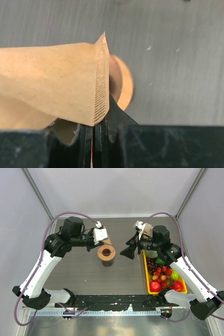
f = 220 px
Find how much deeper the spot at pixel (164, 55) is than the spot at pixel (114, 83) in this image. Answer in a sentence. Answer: Along the optical axis, the spot at pixel (164, 55) is offset behind the spot at pixel (114, 83) by 12.3 centimeters.
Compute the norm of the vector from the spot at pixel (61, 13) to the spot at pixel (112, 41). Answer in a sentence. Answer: A straight line from the spot at pixel (61, 13) to the spot at pixel (112, 41) would be 16.1 centimeters long.
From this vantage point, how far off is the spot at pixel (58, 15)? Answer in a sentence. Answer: The distance from the camera to the spot at pixel (58, 15) is 56.1 centimeters.
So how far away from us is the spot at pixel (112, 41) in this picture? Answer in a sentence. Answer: The spot at pixel (112, 41) is at a depth of 52.1 centimeters.
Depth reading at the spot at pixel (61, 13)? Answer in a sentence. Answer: The spot at pixel (61, 13) has a depth from the camera of 55.9 centimeters.
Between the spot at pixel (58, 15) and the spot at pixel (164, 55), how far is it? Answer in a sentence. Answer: As the crow flies, the spot at pixel (164, 55) to the spot at pixel (58, 15) is 29.0 centimeters.
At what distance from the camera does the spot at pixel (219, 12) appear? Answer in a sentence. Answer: The distance between the camera and the spot at pixel (219, 12) comes out to 46.7 centimeters.
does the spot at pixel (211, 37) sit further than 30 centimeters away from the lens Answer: yes
